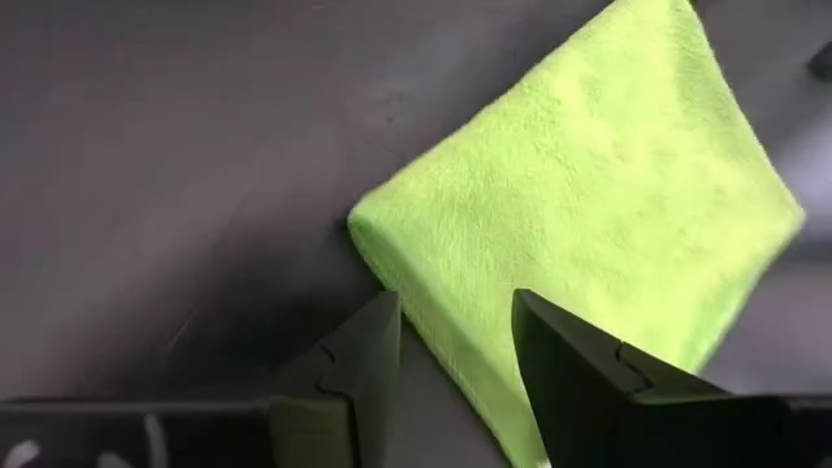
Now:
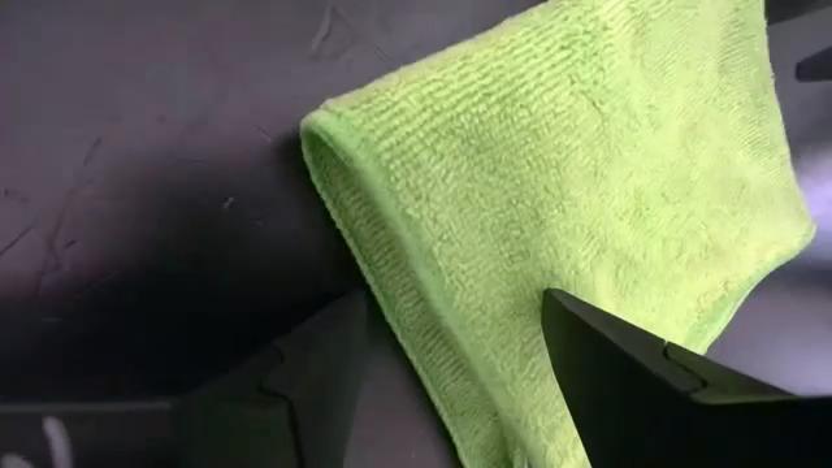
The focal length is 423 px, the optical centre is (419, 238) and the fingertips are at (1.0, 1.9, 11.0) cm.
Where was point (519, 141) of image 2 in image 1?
[503, 201]
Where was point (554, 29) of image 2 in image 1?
[518, 113]
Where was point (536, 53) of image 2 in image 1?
[506, 136]
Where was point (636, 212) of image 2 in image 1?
[616, 233]
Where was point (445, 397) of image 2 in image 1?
[483, 398]
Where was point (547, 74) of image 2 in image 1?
[517, 149]
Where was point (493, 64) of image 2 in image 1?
[475, 150]
